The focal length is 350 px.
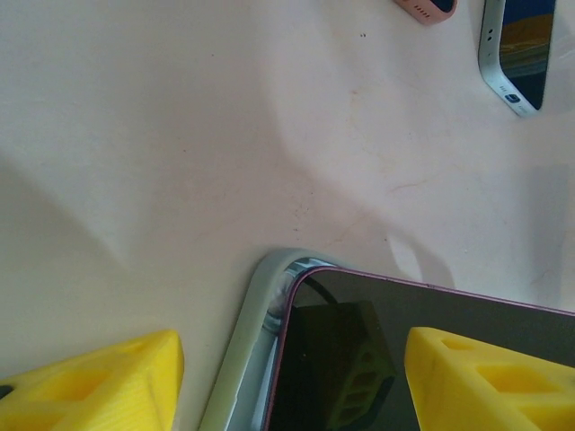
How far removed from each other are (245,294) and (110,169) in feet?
0.171

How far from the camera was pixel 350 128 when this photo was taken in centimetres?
13.6

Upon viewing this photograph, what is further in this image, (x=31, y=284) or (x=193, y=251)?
(x=193, y=251)

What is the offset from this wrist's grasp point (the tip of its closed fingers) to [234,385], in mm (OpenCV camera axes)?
(-17, 14, 7)

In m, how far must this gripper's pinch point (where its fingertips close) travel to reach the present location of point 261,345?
0.013

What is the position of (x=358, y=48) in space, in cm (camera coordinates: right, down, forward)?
(2.8, -6.6, 13.9)

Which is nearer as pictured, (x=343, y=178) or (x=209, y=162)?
(x=209, y=162)

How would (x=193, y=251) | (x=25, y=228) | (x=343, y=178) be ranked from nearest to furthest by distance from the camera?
(x=25, y=228), (x=193, y=251), (x=343, y=178)

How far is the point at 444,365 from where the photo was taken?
71 millimetres

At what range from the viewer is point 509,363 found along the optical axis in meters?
0.069

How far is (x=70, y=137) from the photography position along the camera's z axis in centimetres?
8.1

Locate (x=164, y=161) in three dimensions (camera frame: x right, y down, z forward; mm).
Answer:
(-33, -14, 94)

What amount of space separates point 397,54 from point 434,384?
13.4 cm

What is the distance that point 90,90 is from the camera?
0.272ft

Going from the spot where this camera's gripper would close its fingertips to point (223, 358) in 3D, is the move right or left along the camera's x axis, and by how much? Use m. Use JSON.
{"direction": "left", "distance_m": 0.021}

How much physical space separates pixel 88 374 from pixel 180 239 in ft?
0.125

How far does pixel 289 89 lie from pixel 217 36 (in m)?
0.028

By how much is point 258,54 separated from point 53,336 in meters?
0.095

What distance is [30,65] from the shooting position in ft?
0.250

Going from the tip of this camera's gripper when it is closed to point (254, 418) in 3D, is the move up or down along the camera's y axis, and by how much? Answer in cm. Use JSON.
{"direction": "down", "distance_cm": 2.4}

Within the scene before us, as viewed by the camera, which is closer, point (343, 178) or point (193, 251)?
point (193, 251)

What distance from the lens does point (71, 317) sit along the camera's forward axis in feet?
0.266

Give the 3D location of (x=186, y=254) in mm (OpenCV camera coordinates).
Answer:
(-28, 11, 97)

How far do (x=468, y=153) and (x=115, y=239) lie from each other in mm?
182

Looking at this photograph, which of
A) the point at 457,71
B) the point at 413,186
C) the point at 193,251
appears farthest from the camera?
the point at 457,71

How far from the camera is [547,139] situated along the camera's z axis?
0.878 ft

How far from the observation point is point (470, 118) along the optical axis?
194 mm
